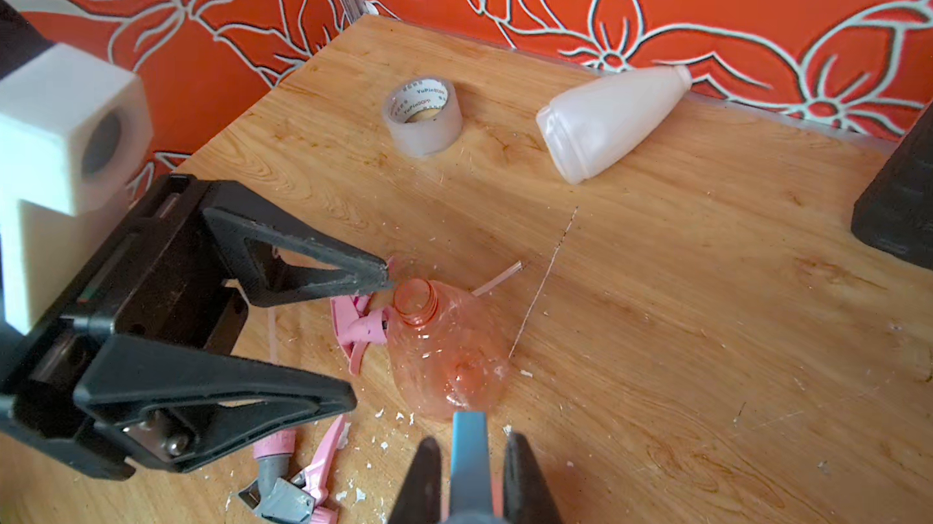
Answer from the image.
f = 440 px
(1) is the white tape roll thinner than 2 inches across
Answer yes or no.
Solution: no
